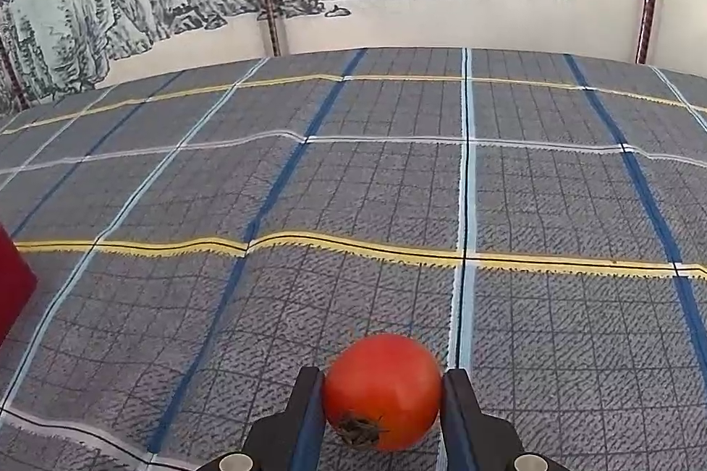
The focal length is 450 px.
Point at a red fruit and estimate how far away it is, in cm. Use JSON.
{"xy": [383, 391], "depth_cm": 10.4}
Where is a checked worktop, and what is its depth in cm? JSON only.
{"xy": [524, 208], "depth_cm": 21.8}
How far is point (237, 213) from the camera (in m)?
0.23
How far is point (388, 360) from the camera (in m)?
0.11
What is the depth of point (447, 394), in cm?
10.5
